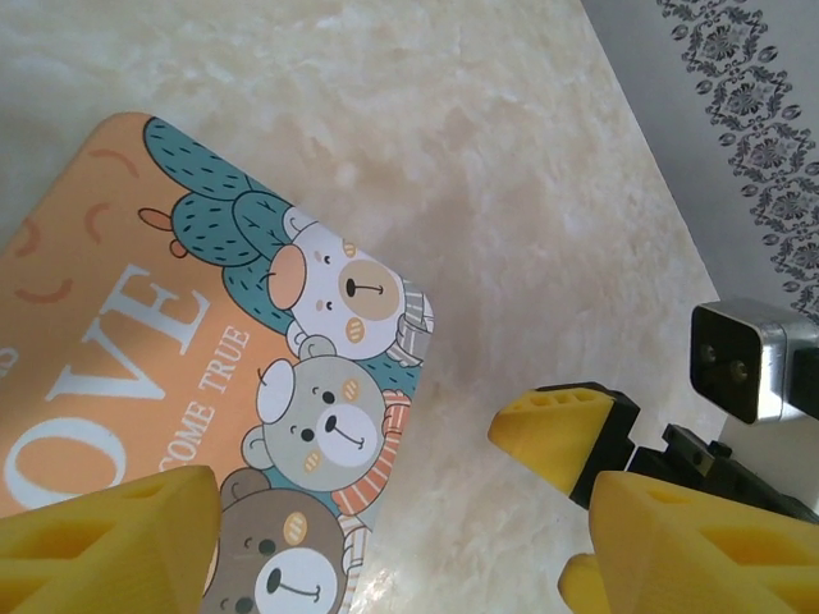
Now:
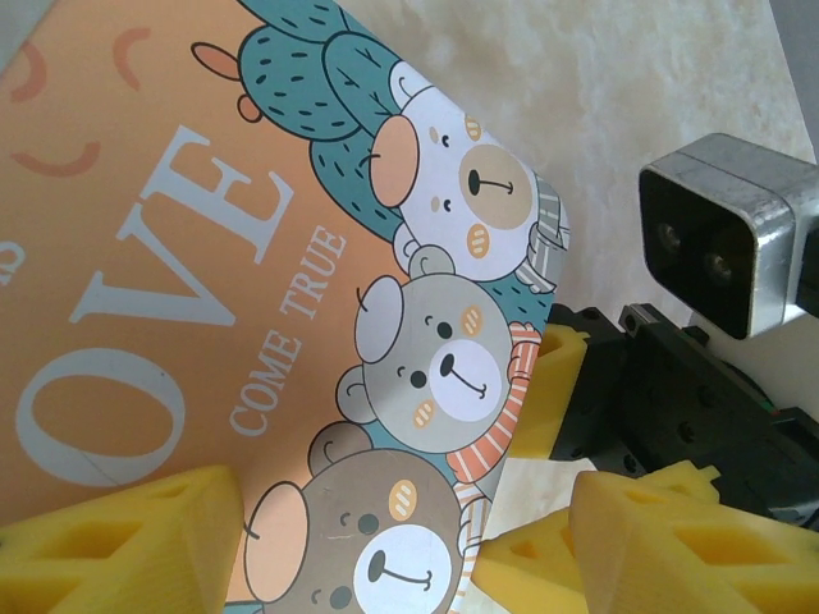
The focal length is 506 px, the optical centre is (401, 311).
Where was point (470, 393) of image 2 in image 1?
[350, 445]
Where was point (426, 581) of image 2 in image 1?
[316, 594]
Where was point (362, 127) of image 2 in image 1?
[262, 254]
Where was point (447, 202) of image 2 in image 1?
[329, 303]
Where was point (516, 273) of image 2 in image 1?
[387, 352]
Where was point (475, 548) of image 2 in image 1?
[358, 567]
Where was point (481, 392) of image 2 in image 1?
[360, 443]
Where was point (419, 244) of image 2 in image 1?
[306, 335]
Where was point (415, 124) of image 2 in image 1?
[303, 250]
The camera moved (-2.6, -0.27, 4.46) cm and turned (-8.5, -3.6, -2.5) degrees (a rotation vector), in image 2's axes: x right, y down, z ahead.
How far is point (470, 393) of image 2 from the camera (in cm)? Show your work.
In image 1: (350, 445)
Lens distortion: small
With the camera's turn undone = (350, 445) rotated by (8.5, 3.6, 2.5) degrees = (379, 365)
Parallax in x = 379 - 470 = -91 px
Pixels from centre = 379 - 401 = -22 px
Depth = (focal length × move right - pixels from centre × move ahead) / parallax = (506 × (-2.6) - (-22) × 4.46) / (-91) = (-1315.6 - (-98.12)) / (-91) = -1217.48 / (-91) = 13.4 cm
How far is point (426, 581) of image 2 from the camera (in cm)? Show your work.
In image 1: (316, 594)
Lens distortion: small
With the camera's turn undone = (316, 594) rotated by (8.5, 3.6, 2.5) degrees = (343, 498)
Parallax in x = 343 - 426 = -83 px
Pixels from centre = 343 - 401 = -58 px
Depth = (focal length × move right - pixels from centre × move ahead) / parallax = (506 × (-2.6) - (-58) × 4.46) / (-83) = (-1315.6 - (-258.68)) / (-83) = -1056.92 / (-83) = 12.7 cm
